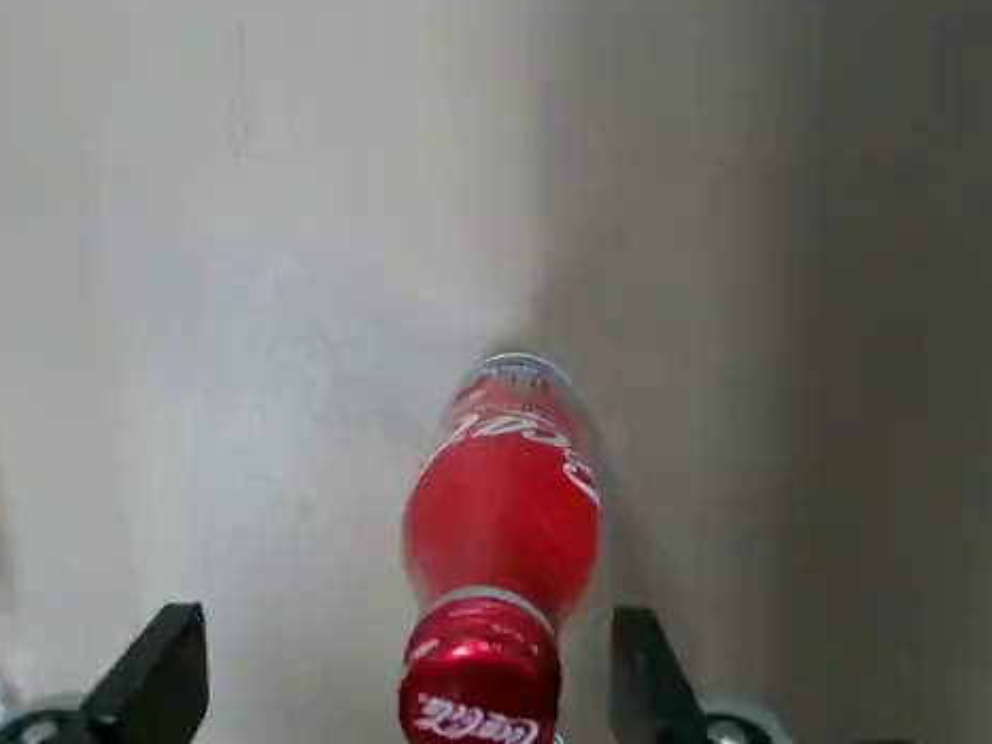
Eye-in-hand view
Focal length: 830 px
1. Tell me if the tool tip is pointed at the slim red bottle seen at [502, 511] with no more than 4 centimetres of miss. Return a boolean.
true
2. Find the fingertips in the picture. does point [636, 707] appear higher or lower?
lower
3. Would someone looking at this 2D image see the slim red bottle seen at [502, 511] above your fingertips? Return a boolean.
true
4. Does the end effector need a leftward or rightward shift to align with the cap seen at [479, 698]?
right
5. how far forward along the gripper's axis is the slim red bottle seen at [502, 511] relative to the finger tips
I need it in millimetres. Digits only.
27
